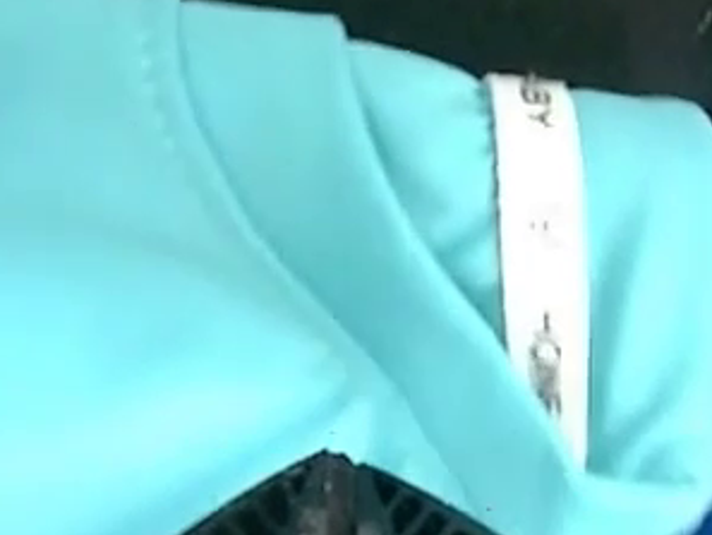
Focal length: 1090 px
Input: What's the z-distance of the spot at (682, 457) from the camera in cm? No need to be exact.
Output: 14
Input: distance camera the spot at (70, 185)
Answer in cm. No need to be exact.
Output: 15
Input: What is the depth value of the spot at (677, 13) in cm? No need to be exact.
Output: 16
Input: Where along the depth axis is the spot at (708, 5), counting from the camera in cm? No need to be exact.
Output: 16
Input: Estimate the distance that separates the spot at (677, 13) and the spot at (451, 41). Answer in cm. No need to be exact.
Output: 3
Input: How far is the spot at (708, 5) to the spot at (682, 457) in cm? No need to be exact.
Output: 7
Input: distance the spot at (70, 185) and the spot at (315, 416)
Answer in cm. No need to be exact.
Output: 5
